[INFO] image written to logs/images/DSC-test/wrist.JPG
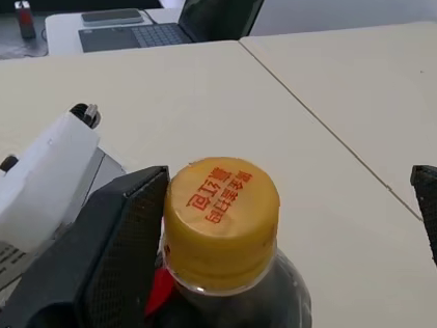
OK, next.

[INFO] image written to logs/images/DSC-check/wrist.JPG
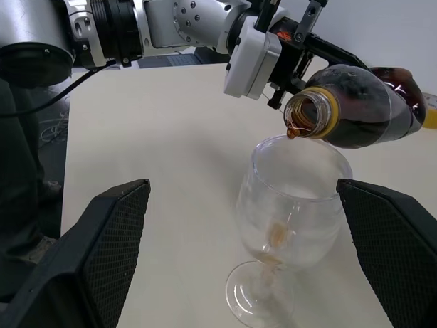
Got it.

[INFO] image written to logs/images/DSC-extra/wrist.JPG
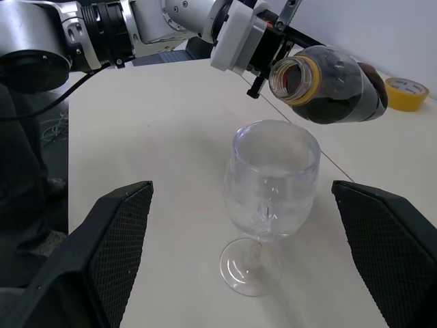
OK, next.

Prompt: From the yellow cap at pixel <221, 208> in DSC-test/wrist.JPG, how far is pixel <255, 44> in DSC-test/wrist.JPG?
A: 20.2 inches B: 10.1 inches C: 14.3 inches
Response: A

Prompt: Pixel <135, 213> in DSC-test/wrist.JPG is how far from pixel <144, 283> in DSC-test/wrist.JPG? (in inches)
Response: 0.6 inches

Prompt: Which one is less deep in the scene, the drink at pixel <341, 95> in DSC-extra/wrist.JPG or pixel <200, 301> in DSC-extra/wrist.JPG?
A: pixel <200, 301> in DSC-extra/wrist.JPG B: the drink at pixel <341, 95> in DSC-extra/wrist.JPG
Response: B

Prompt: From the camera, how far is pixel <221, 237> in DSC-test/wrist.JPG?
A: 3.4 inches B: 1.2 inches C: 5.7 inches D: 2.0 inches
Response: A

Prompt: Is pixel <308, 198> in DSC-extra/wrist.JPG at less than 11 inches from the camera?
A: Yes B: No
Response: A

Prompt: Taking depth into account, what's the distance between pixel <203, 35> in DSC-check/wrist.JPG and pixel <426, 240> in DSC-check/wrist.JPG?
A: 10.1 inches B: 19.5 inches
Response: A

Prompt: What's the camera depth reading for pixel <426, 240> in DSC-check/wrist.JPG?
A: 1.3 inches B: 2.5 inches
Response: B

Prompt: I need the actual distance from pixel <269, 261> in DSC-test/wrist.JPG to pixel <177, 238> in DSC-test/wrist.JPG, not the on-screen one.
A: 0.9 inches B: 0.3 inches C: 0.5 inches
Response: A

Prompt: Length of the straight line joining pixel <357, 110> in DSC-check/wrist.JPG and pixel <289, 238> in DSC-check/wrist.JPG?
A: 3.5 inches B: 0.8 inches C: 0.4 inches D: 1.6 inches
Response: A

